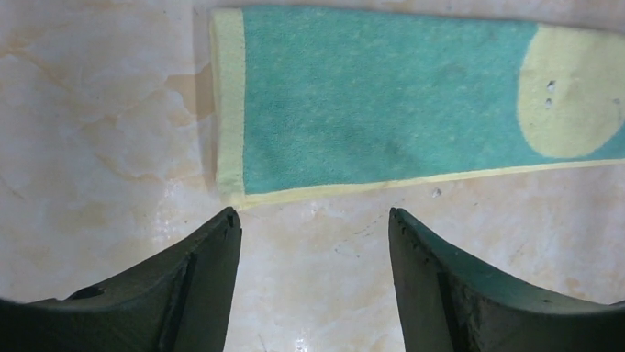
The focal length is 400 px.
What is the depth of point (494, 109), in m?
0.328
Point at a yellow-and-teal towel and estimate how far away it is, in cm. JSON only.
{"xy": [371, 99], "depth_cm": 27.8}
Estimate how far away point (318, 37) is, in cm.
24.9
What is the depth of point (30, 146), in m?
0.204
